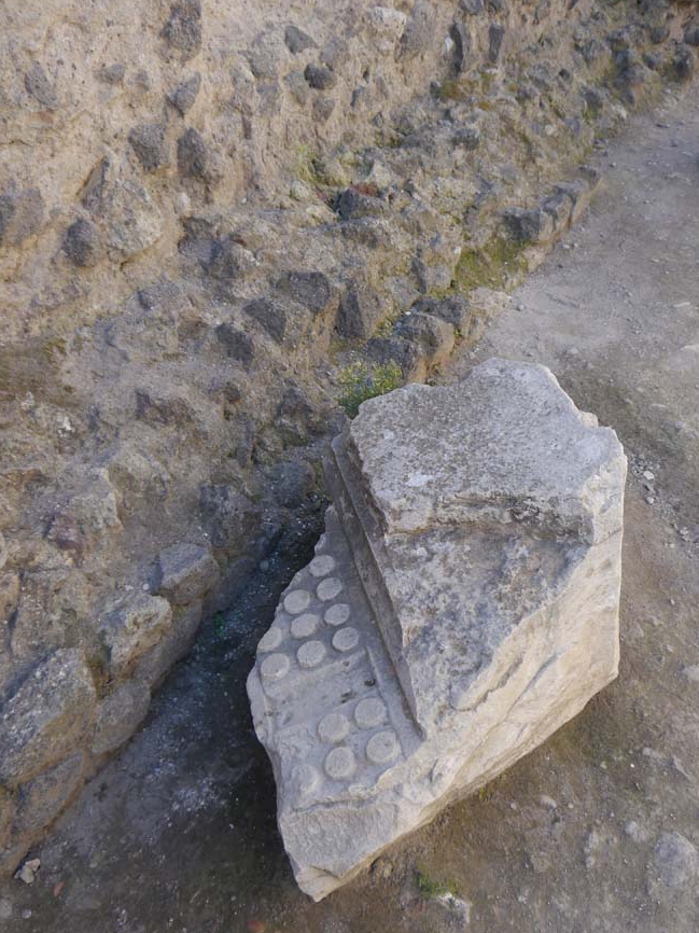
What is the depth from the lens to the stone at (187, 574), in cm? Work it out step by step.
Edges: (155, 574), (219, 574)
Physical size parallel to the image plane ~ 13.6 cm
Size in the image = 219 - 155 = 64 px
Focal length ~ 890 px
Depth = focal length * physical size / size in the image = 890 * 13.6 / 64 = 189.1 cm
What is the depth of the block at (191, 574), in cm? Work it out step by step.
Edges: (155, 574), (219, 574)
Physical size parallel to the image plane ~ 13.6 cm
Size in the image = 219 - 155 = 64 px
Depth = focal length * physical size / size in the image = 890 * 13.6 / 64 = 189.1 cm
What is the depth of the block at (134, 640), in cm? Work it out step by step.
Edges: (103, 664), (170, 603)
Physical size parallel to the image plane ~ 17.9 cm
Size in the image = sqrt((170 - 103)**2 + (664 - 603)**2) = 91 px
Depth = focal length * physical size / size in the image = 890 * 17.9 / 91 = 175.1 cm
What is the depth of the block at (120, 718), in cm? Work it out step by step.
Edges: (142, 681), (93, 755)
Physical size parallel to the image plane ~ 17.4 cm
Size in the image = sqrt((142 - 93)**2 + (755 - 681)**2) = 89 px
Depth = focal length * physical size / size in the image = 890 * 17.4 / 89 = 174.0 cm
